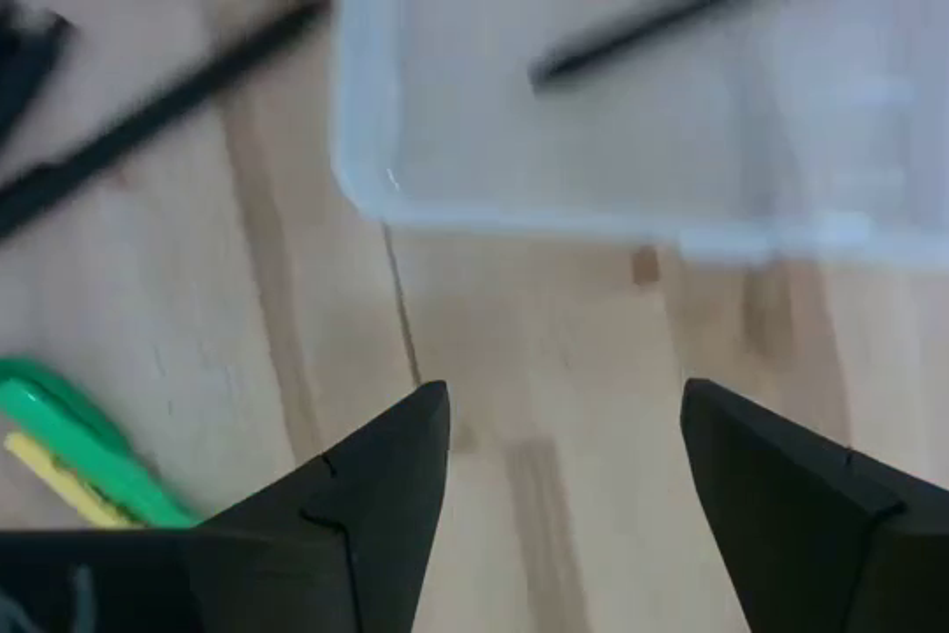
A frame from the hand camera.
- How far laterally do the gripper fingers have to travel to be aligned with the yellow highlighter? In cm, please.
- 14.9 cm to the left
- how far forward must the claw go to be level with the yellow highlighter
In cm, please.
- 4.9 cm
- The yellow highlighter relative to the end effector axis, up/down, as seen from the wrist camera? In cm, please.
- 6.1 cm down
